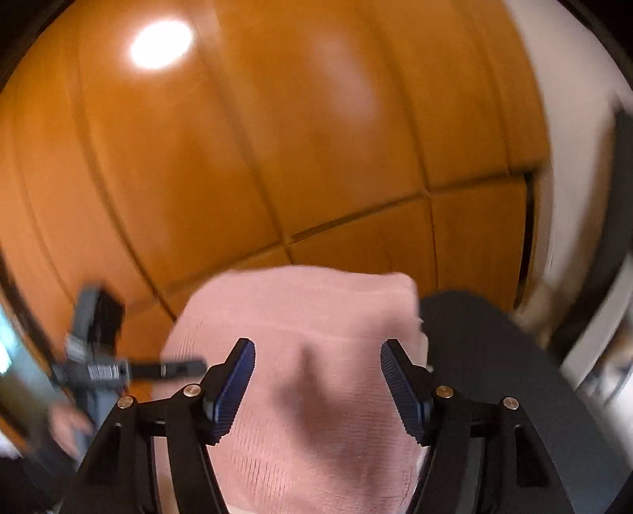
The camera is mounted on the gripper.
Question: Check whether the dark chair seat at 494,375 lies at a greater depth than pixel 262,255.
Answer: no

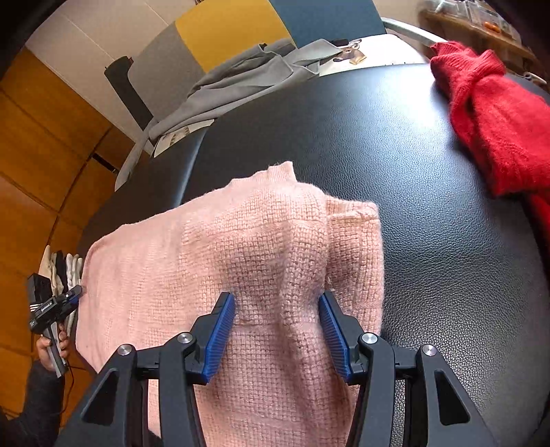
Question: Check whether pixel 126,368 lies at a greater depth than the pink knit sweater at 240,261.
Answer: no

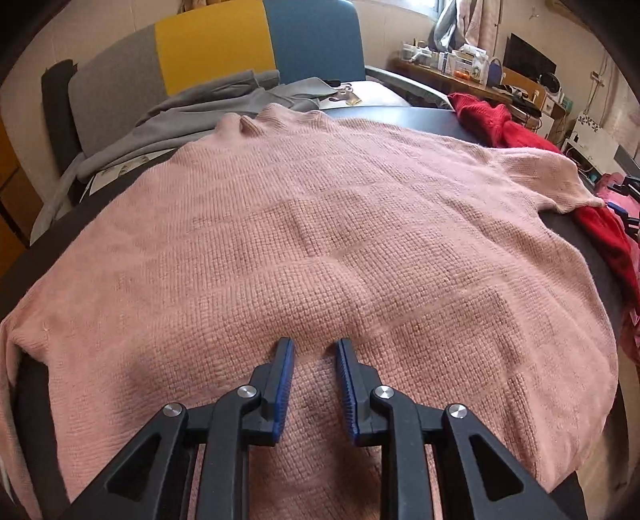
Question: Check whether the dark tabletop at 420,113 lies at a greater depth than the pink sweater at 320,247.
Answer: yes

